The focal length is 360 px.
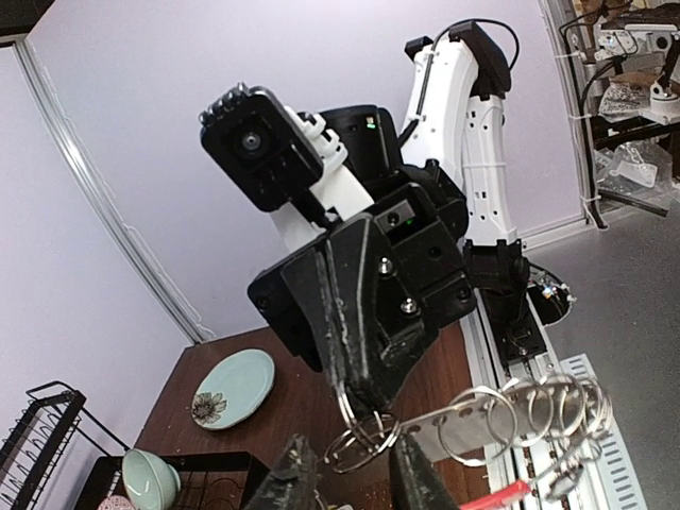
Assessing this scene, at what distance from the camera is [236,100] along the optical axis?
123 mm

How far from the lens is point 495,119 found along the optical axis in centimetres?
39.8

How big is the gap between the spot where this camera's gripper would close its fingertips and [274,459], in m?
0.472

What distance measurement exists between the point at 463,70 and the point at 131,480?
0.734m

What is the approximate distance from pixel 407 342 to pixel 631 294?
50.4cm

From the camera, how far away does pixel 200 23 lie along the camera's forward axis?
0.514 meters

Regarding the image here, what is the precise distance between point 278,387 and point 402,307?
0.529 metres

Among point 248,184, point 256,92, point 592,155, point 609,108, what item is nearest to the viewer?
point 256,92

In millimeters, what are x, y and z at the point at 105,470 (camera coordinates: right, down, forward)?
(-481, 402, 509)

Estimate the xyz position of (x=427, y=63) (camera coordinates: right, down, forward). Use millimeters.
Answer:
(84, -220, 342)

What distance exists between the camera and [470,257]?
458 millimetres

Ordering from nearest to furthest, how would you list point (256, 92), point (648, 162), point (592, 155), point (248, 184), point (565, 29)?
point (256, 92) < point (248, 184) < point (565, 29) < point (592, 155) < point (648, 162)

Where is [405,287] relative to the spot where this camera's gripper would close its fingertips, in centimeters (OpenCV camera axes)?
(2.2, -4.3, 5.7)

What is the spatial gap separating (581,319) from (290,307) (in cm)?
47.0

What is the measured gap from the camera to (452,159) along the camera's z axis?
30.8cm

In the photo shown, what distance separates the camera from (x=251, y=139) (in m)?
0.134

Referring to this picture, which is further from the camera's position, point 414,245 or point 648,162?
point 648,162

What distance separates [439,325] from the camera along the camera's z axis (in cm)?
16.6

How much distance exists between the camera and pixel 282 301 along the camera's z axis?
0.550 feet

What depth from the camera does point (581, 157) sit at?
1.848 ft

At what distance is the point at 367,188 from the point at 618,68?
60.9 cm

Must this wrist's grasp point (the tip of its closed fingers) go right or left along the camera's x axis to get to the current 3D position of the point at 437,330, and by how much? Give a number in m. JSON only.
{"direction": "right", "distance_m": 0.039}

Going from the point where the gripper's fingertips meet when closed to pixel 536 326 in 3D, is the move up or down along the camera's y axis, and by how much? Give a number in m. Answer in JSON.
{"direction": "down", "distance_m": 0.038}

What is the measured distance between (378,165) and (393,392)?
16.6 cm

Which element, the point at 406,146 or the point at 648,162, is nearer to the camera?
the point at 406,146

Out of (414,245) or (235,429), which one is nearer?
(414,245)

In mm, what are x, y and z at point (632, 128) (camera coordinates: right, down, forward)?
(903, -440, 841)
